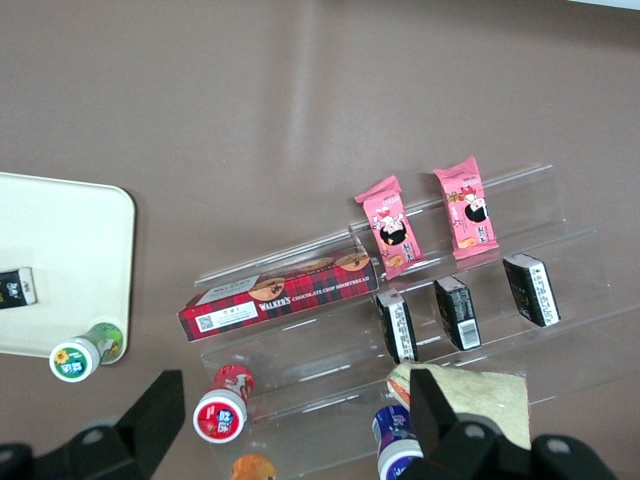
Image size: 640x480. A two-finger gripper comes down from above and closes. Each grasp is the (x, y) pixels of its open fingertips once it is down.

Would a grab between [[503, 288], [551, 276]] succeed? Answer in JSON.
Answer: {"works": true}

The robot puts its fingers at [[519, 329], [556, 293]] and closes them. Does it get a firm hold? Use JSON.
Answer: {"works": true}

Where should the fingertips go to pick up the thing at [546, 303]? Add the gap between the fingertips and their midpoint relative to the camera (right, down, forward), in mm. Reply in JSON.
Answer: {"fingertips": [[495, 273], [559, 291]], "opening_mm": 82, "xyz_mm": [241, 50, 454]}

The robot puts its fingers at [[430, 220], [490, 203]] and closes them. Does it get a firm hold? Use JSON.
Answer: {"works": true}

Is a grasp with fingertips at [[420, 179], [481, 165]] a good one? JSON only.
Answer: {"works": false, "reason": "off_balance"}

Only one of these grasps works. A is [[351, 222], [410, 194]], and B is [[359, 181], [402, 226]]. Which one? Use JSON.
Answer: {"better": "A", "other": "finger_hits_object"}

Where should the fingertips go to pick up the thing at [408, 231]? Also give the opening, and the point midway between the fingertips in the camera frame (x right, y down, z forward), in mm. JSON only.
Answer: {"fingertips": [[352, 215], [409, 204]], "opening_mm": 77, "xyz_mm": [76, -41, 519]}

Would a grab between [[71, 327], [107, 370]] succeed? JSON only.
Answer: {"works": true}

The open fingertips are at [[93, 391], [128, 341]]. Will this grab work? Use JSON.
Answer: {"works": false, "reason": "slips"}

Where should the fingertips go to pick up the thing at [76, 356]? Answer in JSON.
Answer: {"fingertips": [[68, 329], [103, 373]]}

